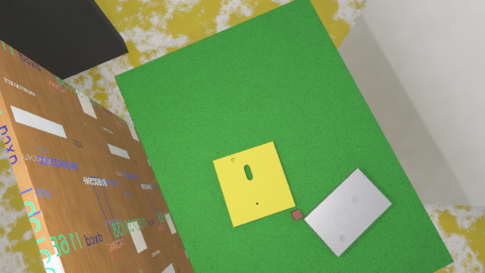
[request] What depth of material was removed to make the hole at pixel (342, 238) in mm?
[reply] 12
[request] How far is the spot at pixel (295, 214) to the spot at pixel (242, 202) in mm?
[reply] 132
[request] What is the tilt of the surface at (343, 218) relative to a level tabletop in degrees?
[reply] 0
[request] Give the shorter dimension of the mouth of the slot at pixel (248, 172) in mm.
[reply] 17
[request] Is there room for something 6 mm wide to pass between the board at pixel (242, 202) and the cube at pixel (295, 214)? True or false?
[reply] true
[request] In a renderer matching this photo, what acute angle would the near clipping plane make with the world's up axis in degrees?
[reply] 79
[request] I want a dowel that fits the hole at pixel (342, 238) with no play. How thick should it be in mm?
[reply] 15
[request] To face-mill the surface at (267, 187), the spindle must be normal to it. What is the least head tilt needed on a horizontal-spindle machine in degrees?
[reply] 90
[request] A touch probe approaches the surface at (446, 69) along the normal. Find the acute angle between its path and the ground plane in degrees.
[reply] 0
